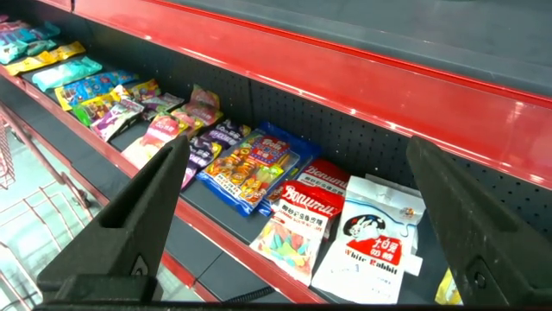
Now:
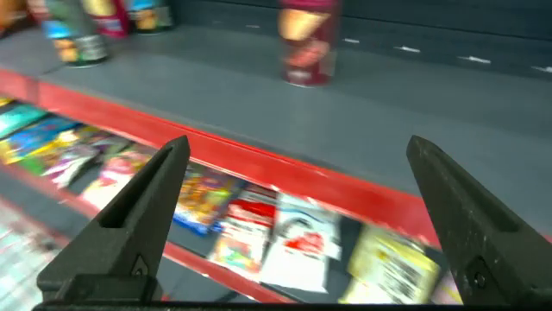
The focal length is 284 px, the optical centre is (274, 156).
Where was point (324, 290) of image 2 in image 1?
out of view
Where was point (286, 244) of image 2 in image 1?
[351, 244]
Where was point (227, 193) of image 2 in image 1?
[279, 171]
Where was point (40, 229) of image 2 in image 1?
[83, 186]
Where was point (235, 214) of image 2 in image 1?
[287, 197]
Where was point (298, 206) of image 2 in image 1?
[370, 200]
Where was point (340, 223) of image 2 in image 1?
[420, 230]
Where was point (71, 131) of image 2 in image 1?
[123, 87]
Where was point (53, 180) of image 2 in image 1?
[100, 132]
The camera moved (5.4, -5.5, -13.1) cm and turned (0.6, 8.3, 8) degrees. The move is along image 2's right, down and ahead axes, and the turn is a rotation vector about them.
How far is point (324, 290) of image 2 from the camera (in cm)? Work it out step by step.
Same point in image 1: out of view, so can't triangulate
Depth ≈ 60.5 cm
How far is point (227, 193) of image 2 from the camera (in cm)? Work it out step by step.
Same point in image 1: (279, 171)
Lens distortion: small
Without the rotation = (279, 171) rotated by (-0.6, -8.3, -8) degrees = (240, 176)
Shift in y = 176 − 193 = -17 px
Pixels from centre = 176 − 156 = 20 px
Depth = (focal length × move down − pixels from centre × move ahead) ÷ shift = (284 × (-5.5) − 20 × (-13.1)) ÷ (-17) = (-1562 − (-262)) ÷ (-17) = -1300 ÷ (-17) = 76.5 cm
